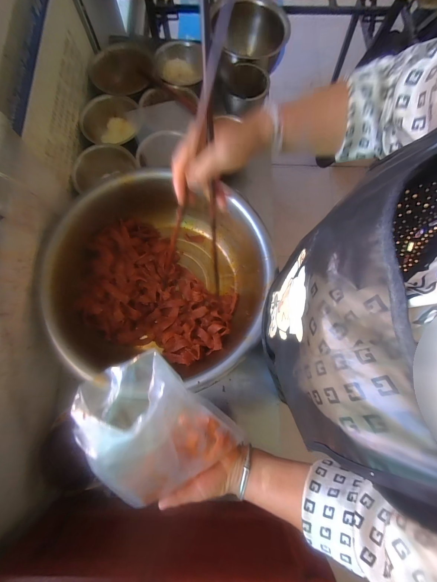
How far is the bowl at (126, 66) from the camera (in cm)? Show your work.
Edge pixels: (88, 69), (155, 69)
Physical size ≈ 23.9 cm
Size in pixels = 155 - 88 = 67 px
Focal length ≈ 240 px
Distance = focal length * physical size / size in pixels = 240 * 23.9 / 67 = 85.6 cm
